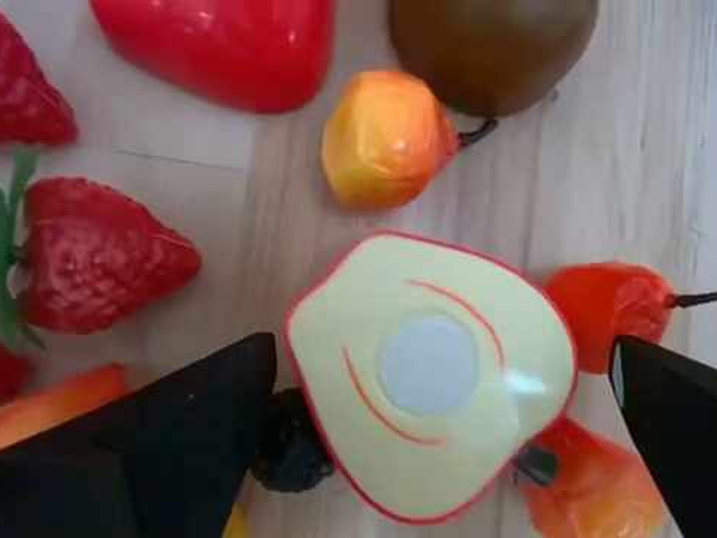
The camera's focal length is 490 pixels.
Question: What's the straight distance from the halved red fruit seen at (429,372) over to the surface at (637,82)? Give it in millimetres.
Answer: 111 mm

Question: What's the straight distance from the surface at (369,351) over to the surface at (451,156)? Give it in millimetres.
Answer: 58 mm

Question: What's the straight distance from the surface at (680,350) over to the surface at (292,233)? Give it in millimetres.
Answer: 118 mm

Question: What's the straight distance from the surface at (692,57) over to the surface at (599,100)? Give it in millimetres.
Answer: 36 mm

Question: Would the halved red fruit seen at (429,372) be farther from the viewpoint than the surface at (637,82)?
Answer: No

